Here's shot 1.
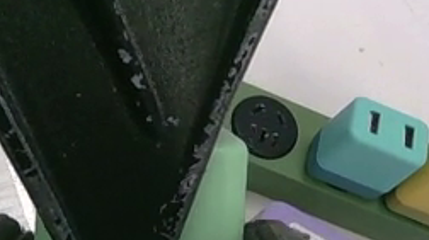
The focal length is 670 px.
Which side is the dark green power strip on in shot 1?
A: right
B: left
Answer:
A
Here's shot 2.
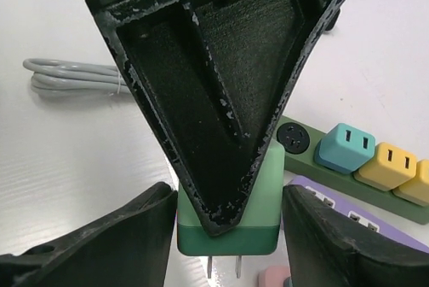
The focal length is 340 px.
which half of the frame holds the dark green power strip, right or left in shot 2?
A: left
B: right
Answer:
B
